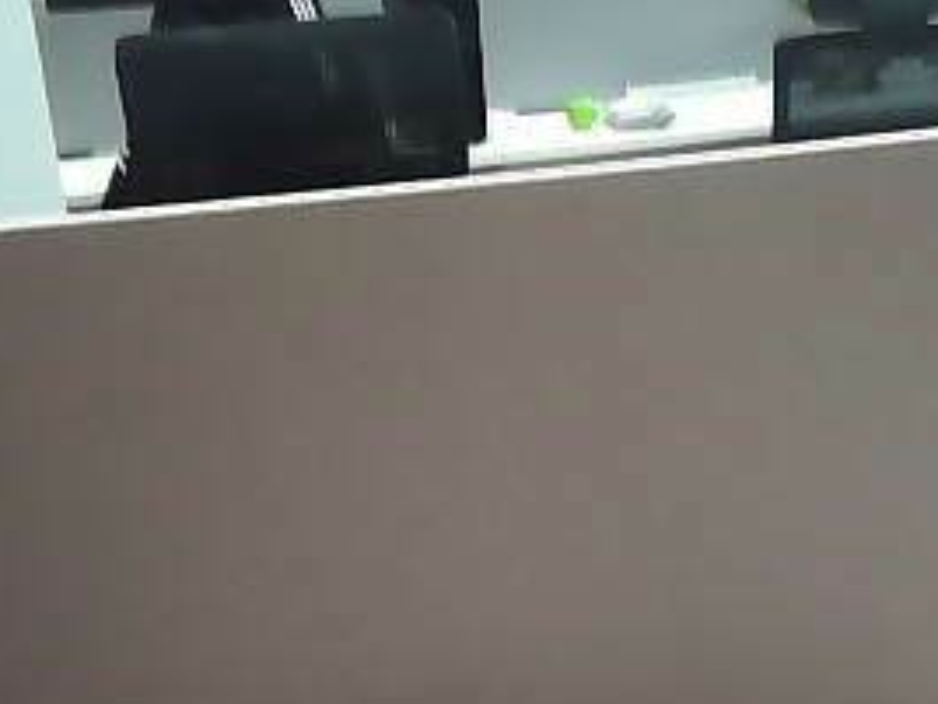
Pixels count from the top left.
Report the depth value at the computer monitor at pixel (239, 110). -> Along the camera's viewing axis, the computer monitor at pixel (239, 110) is 142.1 centimeters out.
